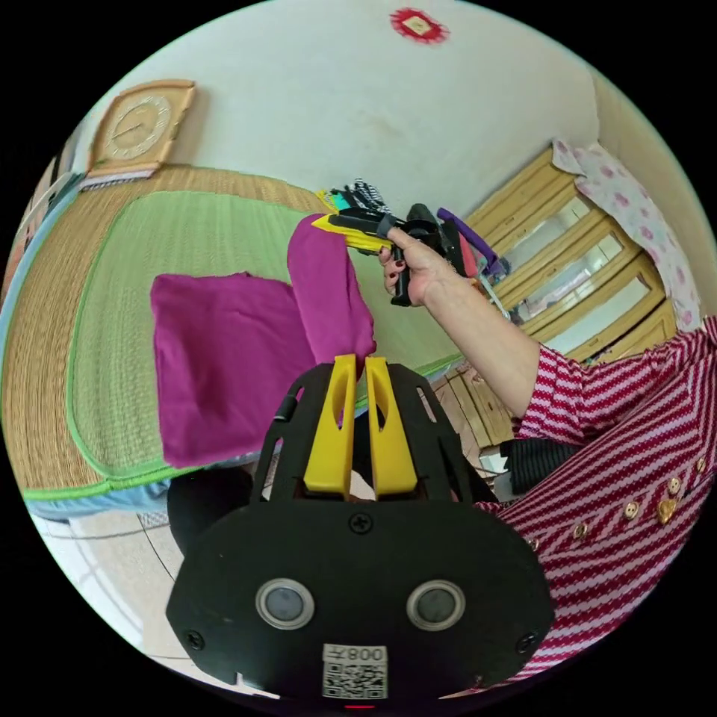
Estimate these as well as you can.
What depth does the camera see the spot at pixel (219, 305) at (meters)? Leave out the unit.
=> 0.333
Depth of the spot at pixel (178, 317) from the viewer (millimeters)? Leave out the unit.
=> 258
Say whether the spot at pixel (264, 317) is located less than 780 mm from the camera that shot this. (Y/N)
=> Y
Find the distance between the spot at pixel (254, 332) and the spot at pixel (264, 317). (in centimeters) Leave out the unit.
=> 4.9
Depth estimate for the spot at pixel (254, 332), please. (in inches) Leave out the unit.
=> 14.1
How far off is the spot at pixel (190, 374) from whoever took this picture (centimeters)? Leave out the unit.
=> 24.2
